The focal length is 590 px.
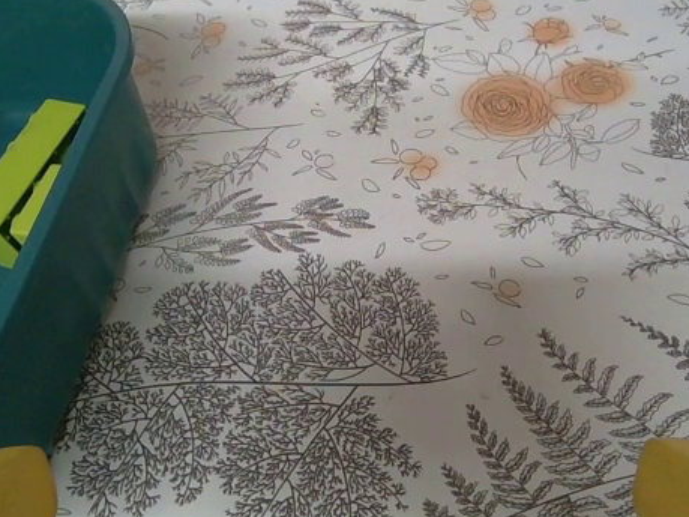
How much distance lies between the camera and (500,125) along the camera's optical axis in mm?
255

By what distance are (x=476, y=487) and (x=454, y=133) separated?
146mm

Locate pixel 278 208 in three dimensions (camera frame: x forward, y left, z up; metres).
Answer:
(0.241, 0.027, 0.021)

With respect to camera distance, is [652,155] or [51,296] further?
[652,155]

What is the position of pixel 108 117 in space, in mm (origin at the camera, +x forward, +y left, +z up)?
(190, 77, 46)

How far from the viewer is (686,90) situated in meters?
0.258

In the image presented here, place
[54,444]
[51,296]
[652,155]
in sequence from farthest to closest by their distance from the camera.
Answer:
[652,155]
[54,444]
[51,296]

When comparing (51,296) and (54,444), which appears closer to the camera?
(51,296)

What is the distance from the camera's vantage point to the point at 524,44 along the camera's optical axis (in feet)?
0.923

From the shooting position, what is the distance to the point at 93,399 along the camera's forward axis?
20.3cm

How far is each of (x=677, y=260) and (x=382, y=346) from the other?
0.113m

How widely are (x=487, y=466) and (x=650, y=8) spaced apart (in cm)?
24.2

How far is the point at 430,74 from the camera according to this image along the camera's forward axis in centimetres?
27.5

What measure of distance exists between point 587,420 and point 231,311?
12.7cm

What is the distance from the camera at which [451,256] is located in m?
0.223

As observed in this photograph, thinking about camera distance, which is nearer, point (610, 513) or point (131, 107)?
point (610, 513)

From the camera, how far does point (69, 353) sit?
0.621 feet

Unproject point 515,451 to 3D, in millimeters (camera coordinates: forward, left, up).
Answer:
(184, -53, -60)

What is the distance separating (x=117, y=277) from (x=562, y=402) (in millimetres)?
169

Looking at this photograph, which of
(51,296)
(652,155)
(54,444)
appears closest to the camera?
(51,296)

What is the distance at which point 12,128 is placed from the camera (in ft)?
0.877

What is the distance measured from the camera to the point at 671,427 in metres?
0.184

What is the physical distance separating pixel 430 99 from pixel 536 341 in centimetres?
12.3
